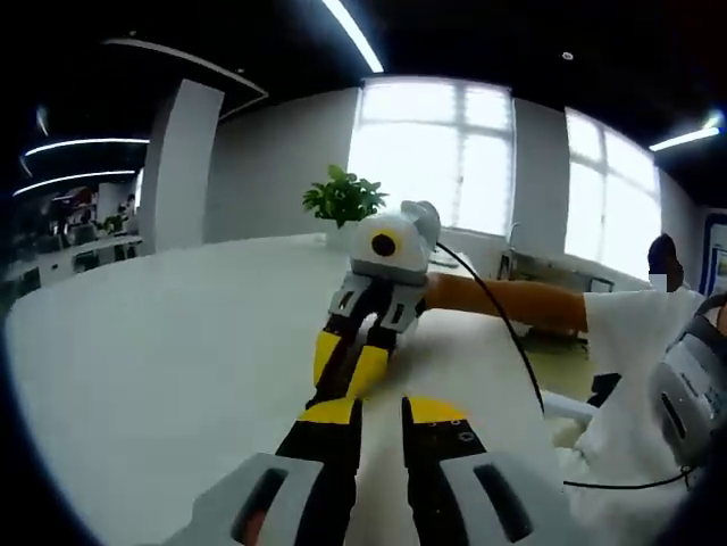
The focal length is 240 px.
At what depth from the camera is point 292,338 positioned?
267 mm

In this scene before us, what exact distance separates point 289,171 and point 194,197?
1187 mm

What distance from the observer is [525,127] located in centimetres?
168.6

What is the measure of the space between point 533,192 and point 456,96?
1.301 meters

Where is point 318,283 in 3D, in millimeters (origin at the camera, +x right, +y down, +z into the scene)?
(-115, -6, 492)

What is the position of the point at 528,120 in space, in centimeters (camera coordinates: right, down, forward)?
(159.6, -171.8, 164.1)

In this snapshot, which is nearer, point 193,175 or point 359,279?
point 359,279

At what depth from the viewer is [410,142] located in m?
2.137

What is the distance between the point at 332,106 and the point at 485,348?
2.914m

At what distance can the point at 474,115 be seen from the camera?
6.120 feet

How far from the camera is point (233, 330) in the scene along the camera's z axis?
0.855ft

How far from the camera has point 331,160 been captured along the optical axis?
2330mm

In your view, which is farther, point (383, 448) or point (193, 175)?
point (193, 175)

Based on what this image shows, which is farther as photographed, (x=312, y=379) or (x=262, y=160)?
(x=262, y=160)

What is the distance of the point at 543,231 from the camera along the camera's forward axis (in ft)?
6.281

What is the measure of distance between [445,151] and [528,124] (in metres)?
1.007

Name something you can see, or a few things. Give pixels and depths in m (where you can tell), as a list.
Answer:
- bright window [454,159]
- black cable [521,349]
- potted plant [344,196]: 0.954 m

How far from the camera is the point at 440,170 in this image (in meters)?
2.141
